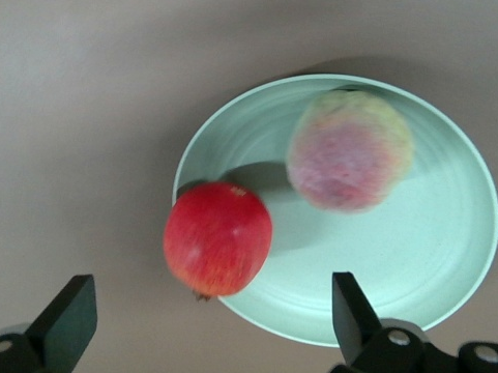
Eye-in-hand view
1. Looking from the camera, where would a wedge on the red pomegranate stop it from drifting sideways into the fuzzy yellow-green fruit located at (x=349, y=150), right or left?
right
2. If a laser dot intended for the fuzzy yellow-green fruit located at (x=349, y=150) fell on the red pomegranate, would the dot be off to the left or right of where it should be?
left
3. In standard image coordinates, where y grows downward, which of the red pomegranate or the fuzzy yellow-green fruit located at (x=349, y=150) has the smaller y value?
the fuzzy yellow-green fruit
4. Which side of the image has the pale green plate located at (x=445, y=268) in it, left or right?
right
